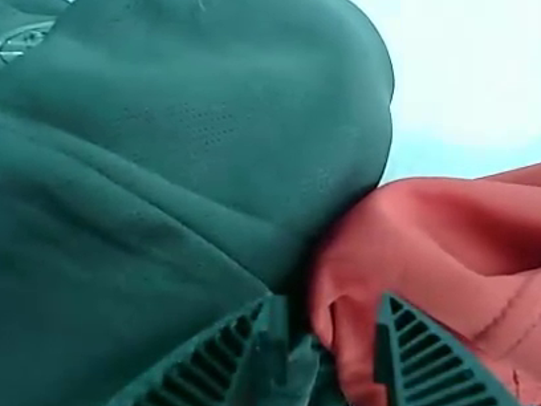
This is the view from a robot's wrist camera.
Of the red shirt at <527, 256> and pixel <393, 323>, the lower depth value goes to pixel <393, 323>.
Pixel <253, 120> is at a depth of 146 mm.
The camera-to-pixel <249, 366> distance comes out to 112 mm.
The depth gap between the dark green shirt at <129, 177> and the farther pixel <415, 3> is 62 mm.
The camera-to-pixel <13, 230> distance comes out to 136 mm.
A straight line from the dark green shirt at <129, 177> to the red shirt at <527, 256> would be 101 mm long.
